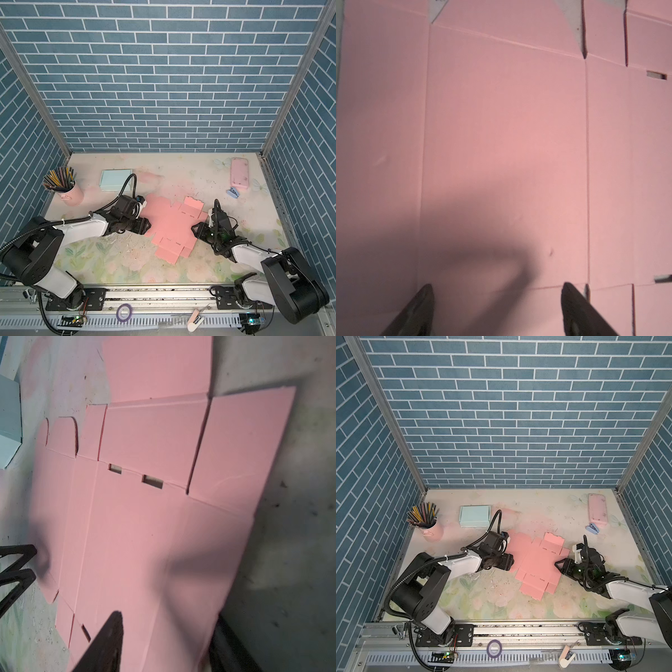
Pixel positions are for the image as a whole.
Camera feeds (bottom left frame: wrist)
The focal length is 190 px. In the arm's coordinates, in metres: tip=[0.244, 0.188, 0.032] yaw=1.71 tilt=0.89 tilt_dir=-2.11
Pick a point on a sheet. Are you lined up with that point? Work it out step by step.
Sheet: pixel (150, 525)
Going straight down, the gripper lands at: (173, 612)
Gap right in the picture ≈ -0.017 m
Gap up in the picture ≈ 0.043 m
Picture right, in the arm's axes = (cos(yaw), sin(yaw)) = (cos(1.71), sin(1.71)) = (-0.139, 0.990)
Picture up, in the arm's axes = (-sin(yaw), cos(yaw)) = (-0.990, -0.139)
Move = gap right · picture right + gap up · picture up = -0.017 · (-0.139, 0.990) + 0.043 · (-0.990, -0.139) = (-0.040, -0.023) m
New position = tip + move = (0.244, 0.188) + (-0.040, -0.023) = (0.204, 0.165) m
Length of the move = √((-0.040)² + (-0.023)²) = 0.046 m
Lined up (within 0.02 m)? 0.046 ≥ 0.02, so no
